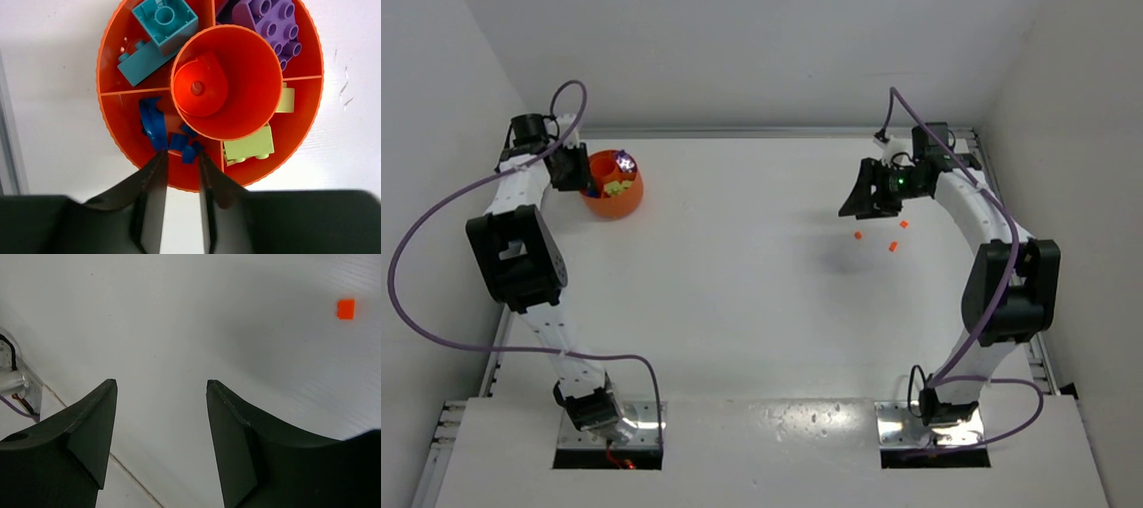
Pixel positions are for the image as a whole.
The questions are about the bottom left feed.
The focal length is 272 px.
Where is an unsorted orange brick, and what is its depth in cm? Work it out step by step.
Pixel: (346, 308)
Opposite edges: (346, 299), (346, 320)
Size in the image = 320 - 299 = 21 px
Real size: about 1.7 cm
Distance from the camera = focal length * real size / size in the image = 272 * 1.7 / 21 = 22.0 cm
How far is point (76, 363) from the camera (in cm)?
49.4
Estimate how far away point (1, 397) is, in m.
0.585
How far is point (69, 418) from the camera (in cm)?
9.1
